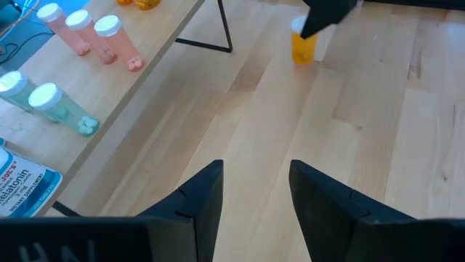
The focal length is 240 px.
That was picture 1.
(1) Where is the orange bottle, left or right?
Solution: right
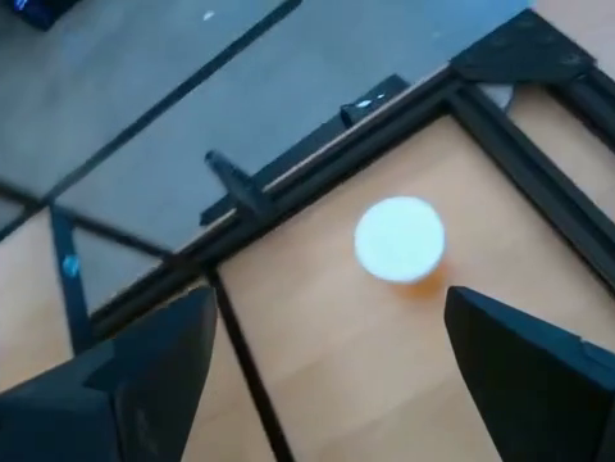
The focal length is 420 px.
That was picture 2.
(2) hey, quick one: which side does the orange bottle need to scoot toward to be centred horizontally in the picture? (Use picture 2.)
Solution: left
